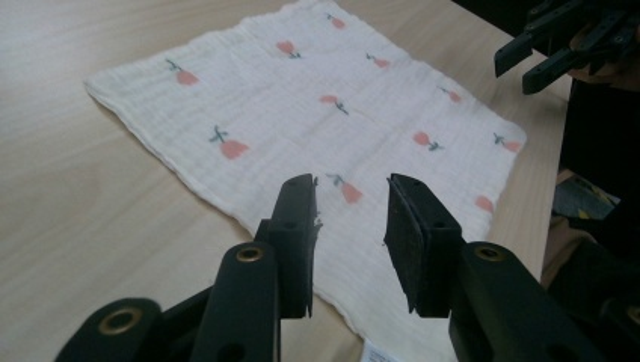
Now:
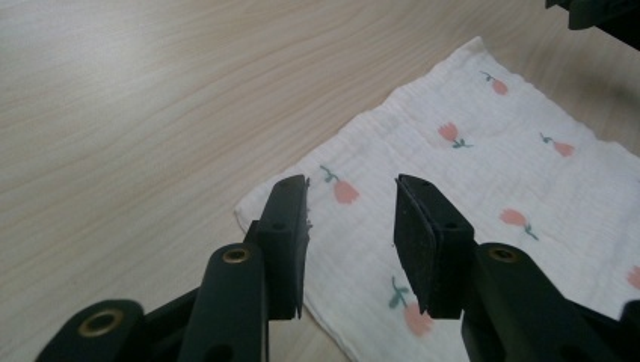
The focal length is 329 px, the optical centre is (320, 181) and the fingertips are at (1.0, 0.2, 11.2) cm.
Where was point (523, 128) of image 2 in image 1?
[352, 49]
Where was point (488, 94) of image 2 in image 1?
[327, 27]
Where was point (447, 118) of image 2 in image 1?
[286, 38]
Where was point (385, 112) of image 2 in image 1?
[233, 32]
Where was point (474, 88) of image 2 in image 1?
[316, 22]
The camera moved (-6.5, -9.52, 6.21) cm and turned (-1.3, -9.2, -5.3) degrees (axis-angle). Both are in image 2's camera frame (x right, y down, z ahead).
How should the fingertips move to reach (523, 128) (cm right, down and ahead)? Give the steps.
In image 1: (352, 49)
Lens distortion: small
With the camera's turn undone = (352, 49) rotated by (1.3, 9.2, 5.3) degrees = (420, 42)
Shift in x = 420 − 523 = -103 px
Pixels from centre = 420 − 320 = 100 px
Depth = (focal length × move right − pixels from centre × move ahead) ÷ shift = (329 × (-6.5) − 100 × 6.21) ÷ (-103) = (-2138.5 − 621) ÷ (-103) = -2759.5 ÷ (-103) = 26.8 cm
Right of the camera ≈ 16.7 cm
Down from the camera ≈ -4.3 cm
From the fingertips = (right, down, depth) − fingertips = (16.7, -4.3, 26.8) − (1.0, 0.2, 11.2) = (15.7, -4.5, 15.6) cm
Between the fingers? no
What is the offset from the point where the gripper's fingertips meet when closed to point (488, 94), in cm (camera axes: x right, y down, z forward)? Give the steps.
In image 1: (327, 27)
Lens distortion: small
With the camera's turn undone = (327, 27) rotated by (1.3, 9.2, 5.3) degrees = (396, 18)
Shift in x = 396 − 488 = -92 px
Pixels from centre = 396 − 320 = 76 px
Depth = (focal length × move right − pixels from centre × move ahead) ÷ shift = (329 × (-6.5) − 76 × 6.21) ÷ (-92) = (-2138.5 − 471.96) ÷ (-92) = -2610.46 ÷ (-92) = 28.4 cm
Right of the camera = (x − centre x) × depth ÷ focal length = (488 − 320) × 28.4 ÷ 329 = 14.5 cm
Down from the camera = (y − centre y) × depth ÷ focal length = (94 − 181) × 28.4 ÷ 329 = -7.5 cm
From the fingertips = (right, down, depth) − fingertips = (14.5, -7.5, 28.4) − (1.0, 0.2, 11.2) = (13.5, -7.7, 17.2) cm
Between the fingers? no
